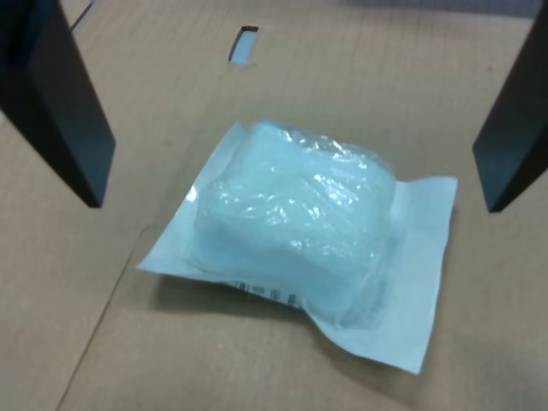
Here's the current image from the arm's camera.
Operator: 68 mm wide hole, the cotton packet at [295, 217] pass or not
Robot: Yes
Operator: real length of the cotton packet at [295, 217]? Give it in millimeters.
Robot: 84 mm
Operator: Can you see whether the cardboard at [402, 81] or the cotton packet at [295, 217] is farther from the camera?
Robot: The cardboard
